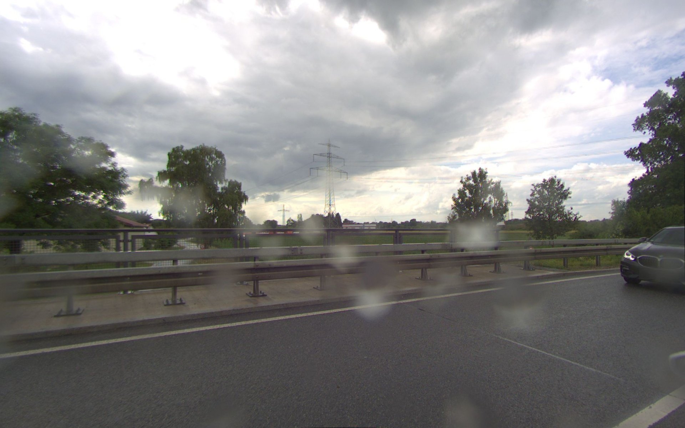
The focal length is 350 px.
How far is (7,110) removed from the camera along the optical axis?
20.9 meters

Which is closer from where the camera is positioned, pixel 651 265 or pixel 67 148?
pixel 651 265

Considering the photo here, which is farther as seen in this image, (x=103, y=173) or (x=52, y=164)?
(x=103, y=173)

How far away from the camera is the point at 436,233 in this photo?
1002 centimetres

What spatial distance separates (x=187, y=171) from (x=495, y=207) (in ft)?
125

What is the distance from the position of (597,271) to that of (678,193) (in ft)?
212

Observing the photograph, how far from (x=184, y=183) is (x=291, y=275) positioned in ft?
143

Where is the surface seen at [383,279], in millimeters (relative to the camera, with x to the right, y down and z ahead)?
(829, 1313, 7571)

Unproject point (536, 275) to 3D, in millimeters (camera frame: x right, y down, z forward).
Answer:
(4925, 1445, 9044)

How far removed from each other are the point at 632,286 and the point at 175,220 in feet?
157

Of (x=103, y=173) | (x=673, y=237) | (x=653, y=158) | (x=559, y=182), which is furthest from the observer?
(x=653, y=158)

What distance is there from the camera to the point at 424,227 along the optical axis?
970 cm

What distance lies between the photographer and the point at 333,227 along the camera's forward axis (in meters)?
8.23

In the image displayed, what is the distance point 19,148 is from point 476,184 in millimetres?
37915

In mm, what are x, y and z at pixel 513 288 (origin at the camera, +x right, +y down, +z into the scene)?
(3548, 1457, 7391)

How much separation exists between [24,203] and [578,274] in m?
23.6

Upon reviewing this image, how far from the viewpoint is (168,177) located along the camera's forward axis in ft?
140

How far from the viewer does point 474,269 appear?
953 cm

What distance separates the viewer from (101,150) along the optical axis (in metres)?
21.0

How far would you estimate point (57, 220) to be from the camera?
19073mm

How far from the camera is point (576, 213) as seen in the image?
140 ft

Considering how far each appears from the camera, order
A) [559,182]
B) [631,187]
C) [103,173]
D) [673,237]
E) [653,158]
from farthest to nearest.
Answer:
[653,158], [631,187], [559,182], [103,173], [673,237]
